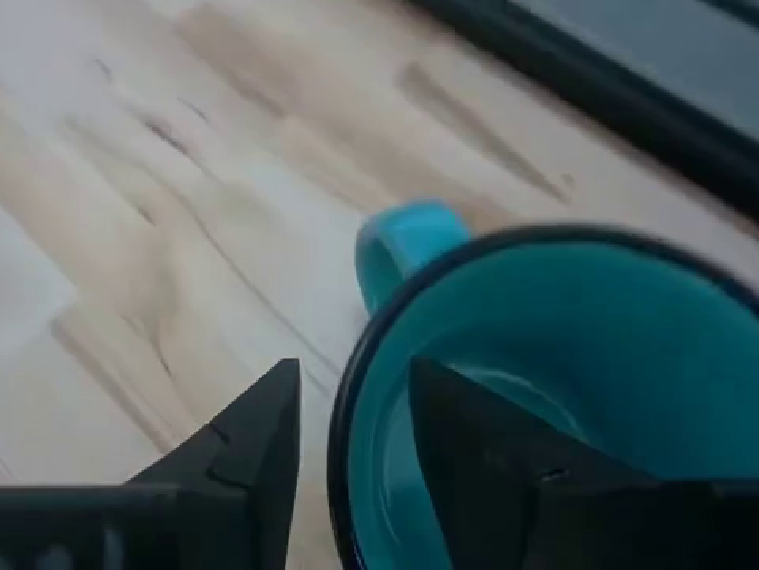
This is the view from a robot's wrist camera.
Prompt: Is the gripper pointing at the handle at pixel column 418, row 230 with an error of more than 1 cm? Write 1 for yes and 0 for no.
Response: 1

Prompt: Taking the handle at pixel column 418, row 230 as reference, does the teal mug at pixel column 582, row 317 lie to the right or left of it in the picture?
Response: Right

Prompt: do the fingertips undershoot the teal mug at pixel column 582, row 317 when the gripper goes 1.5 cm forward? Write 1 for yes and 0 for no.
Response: 1

